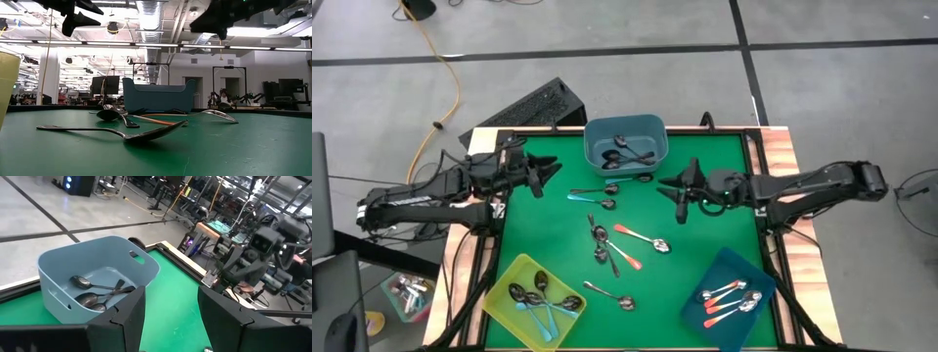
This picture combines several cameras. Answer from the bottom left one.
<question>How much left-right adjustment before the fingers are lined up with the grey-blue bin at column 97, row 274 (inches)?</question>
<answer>7.7 left</answer>
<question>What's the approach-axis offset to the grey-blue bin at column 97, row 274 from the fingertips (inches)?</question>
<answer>13.8</answer>
